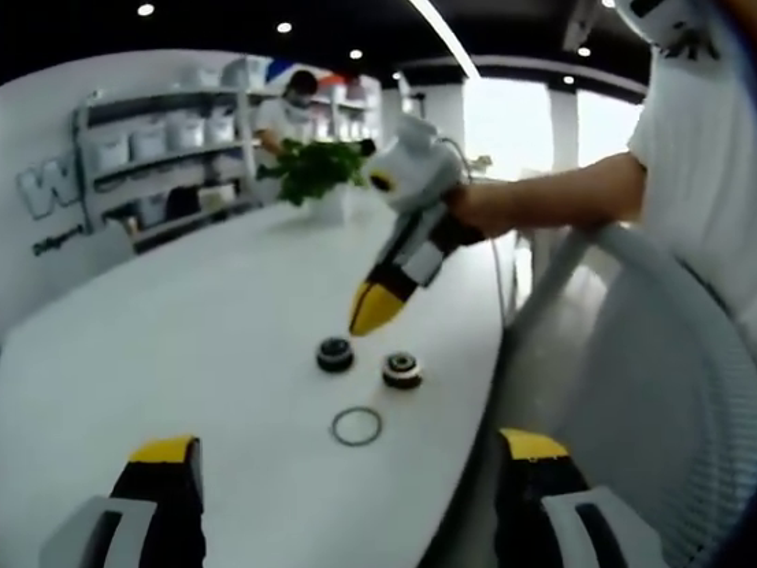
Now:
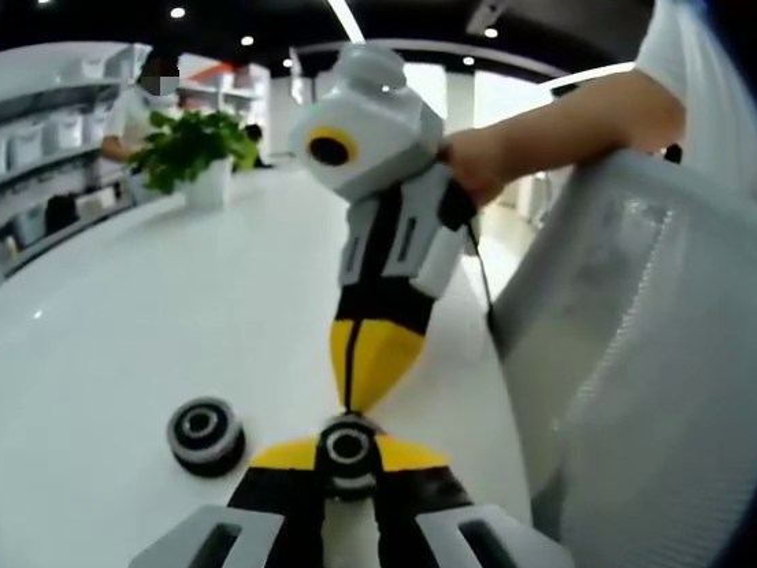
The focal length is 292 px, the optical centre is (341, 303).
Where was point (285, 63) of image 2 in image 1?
[394, 76]
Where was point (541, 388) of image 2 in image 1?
[522, 367]
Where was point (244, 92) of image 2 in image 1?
[357, 103]
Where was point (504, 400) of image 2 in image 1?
[492, 366]
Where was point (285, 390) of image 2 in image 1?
[377, 341]
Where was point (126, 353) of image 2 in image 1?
[283, 315]
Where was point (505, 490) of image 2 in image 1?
[472, 404]
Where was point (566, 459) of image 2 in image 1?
[520, 407]
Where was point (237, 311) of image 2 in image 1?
hidden
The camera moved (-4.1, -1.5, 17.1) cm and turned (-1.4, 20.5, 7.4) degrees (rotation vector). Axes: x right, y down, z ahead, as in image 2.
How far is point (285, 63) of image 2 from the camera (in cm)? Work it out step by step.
Same point in image 1: (394, 76)
Lens distortion: too large to triangulate
Depth by eye ≈ 361.1 cm
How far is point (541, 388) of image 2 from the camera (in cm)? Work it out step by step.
Same point in image 1: (522, 367)
Lens distortion: too large to triangulate
Depth by eye ≈ 16.7 cm
